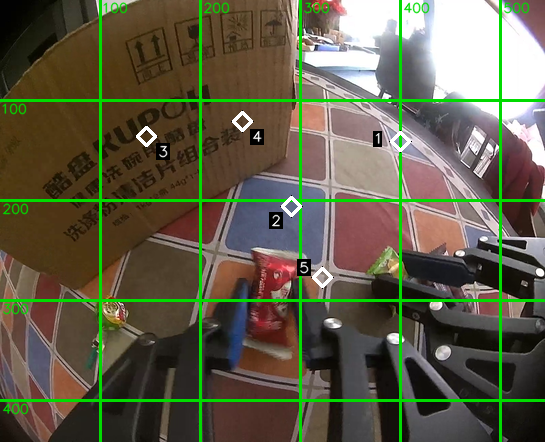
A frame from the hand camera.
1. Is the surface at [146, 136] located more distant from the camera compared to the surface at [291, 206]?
no
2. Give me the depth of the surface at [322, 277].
Roughly 131 millimetres from the viewpoint.
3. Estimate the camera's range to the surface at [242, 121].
Maybe 116 millimetres.
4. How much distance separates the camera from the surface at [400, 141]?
The camera is 204 millimetres from the surface at [400, 141].
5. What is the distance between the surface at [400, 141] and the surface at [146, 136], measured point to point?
My estimate is 260 millimetres.
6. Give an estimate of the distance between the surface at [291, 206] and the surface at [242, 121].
Estimated: 73 millimetres.
